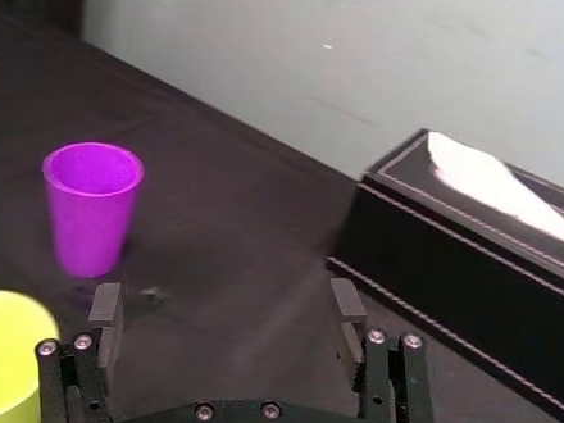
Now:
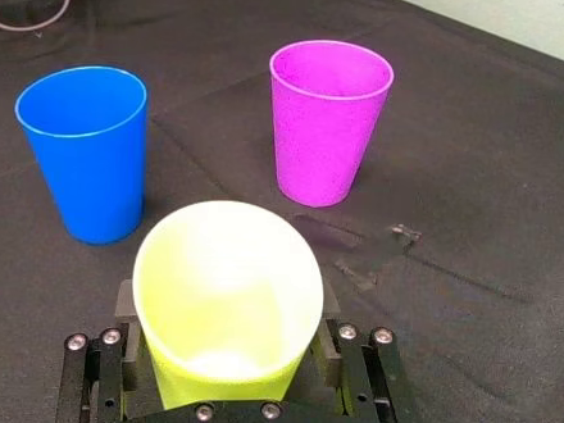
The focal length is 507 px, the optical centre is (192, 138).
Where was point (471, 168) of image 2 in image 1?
[213, 238]
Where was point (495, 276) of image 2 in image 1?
[218, 322]
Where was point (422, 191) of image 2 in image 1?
[175, 259]
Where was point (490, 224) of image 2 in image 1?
[220, 282]
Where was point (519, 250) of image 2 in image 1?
[237, 301]
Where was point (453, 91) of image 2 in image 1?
[209, 173]
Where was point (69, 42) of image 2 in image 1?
out of view
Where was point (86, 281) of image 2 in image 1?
out of view
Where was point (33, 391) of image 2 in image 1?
out of view
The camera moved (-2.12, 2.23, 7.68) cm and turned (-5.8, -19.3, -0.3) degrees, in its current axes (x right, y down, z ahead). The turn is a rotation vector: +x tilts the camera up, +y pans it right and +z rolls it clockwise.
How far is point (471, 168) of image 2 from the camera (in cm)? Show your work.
Same point in image 1: (213, 238)
Lens distortion: small
With the camera's turn undone = (213, 238) rotated by (5.8, 19.3, 0.3) degrees = (391, 191)
Shift in x = 391 - 471 = -80 px
Pixels from centre = 391 - 192 = 199 px
Depth = (focal length × move right - pixels from centre × move ahead) / shift = (507 × (-2.12) - 199 × 7.68) / (-80) = (-1074.84 - 1528.32) / (-80) = -2603.16 / (-80) = 32.5 cm
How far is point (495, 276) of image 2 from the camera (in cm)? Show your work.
Same point in image 1: (218, 322)
Lens distortion: small
With the camera's turn undone = (218, 322) rotated by (5.8, 19.3, 0.3) degrees = (395, 278)
Shift in x = 395 - 495 = -100 px
Pixels from centre = 395 - 192 = 203 px
Depth = (focal length × move right - pixels from centre × move ahead) / shift = (507 × (-2.12) - 203 × 7.68) / (-100) = (-1074.84 - 1559.04) / (-100) = -2633.88 / (-100) = 26.3 cm
